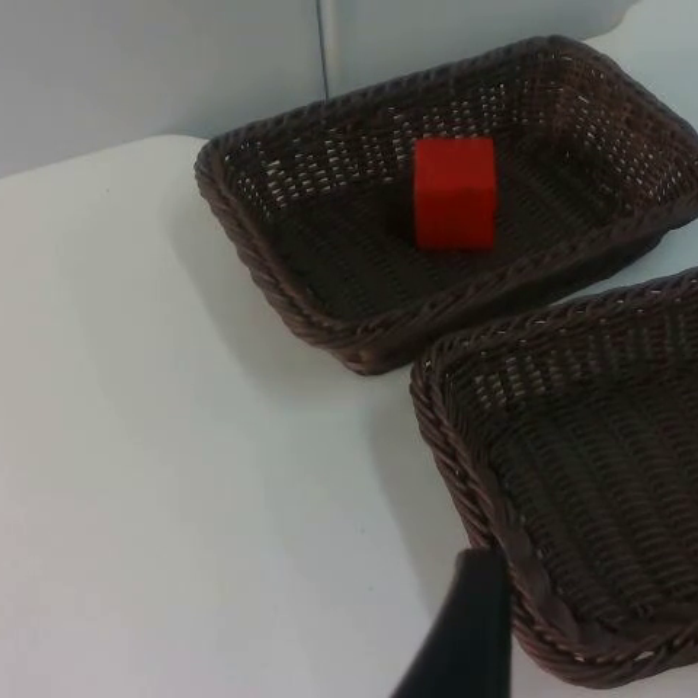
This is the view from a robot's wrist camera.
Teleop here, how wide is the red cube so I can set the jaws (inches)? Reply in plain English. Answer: The span of the red cube from edge to edge is 1.9 inches.
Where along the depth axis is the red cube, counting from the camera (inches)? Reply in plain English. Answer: The distance from the camera to the red cube is 21.2 inches.
